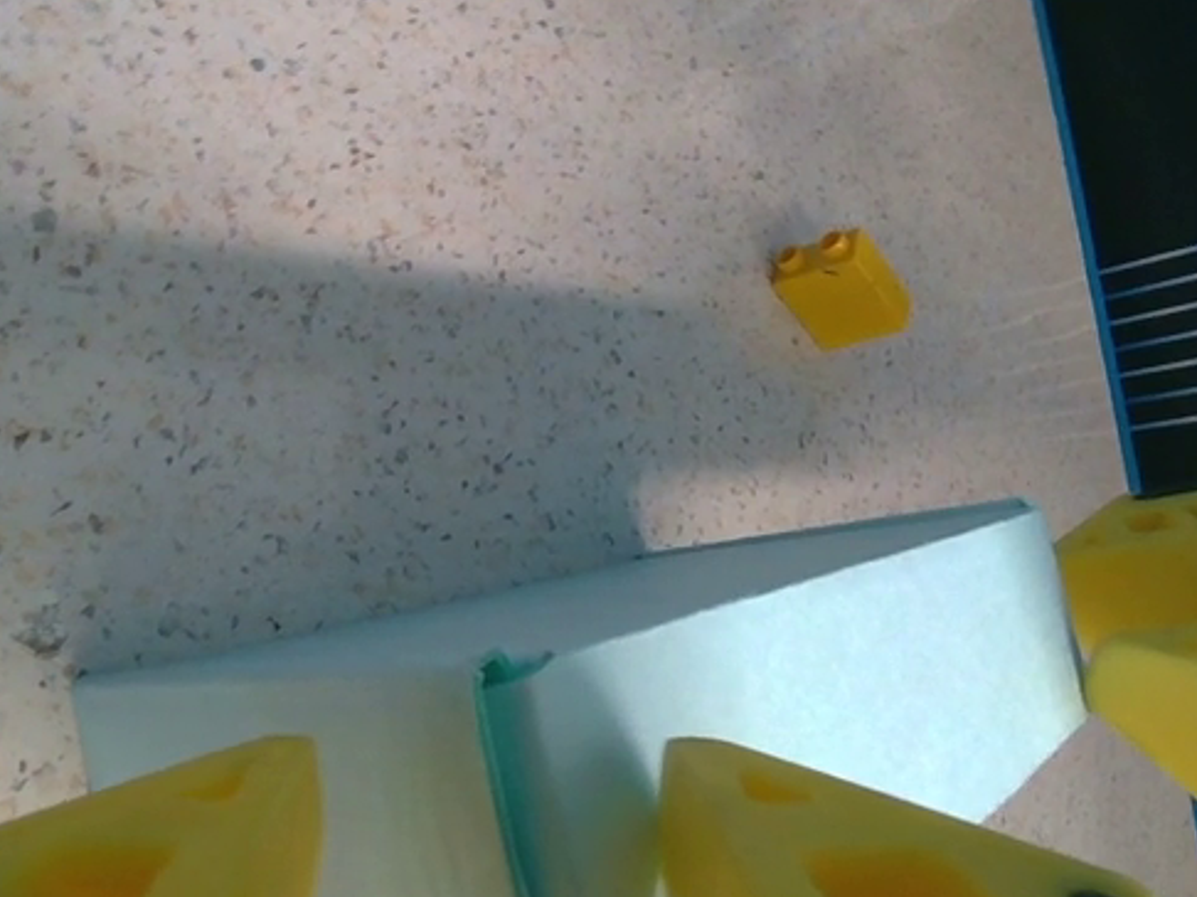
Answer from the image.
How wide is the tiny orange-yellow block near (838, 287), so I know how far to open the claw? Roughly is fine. 3 centimetres, roughly.
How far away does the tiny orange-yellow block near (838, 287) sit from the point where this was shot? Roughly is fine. Roughly 32 centimetres.
